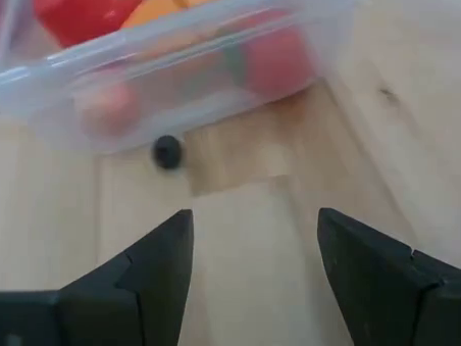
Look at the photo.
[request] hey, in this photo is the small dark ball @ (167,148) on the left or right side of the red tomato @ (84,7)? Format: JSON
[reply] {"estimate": "right"}
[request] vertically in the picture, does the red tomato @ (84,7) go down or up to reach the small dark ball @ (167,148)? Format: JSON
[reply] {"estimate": "down"}
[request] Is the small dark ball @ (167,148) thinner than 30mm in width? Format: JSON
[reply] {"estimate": true}
